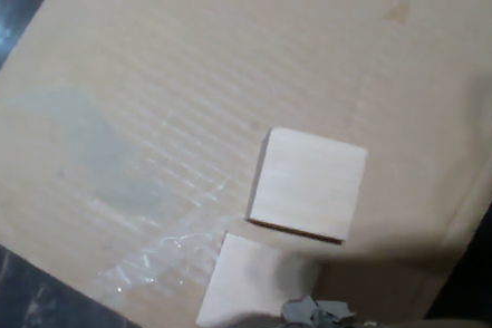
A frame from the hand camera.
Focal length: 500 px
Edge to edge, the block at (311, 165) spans 0.05m.
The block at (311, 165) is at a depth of 0.25m.
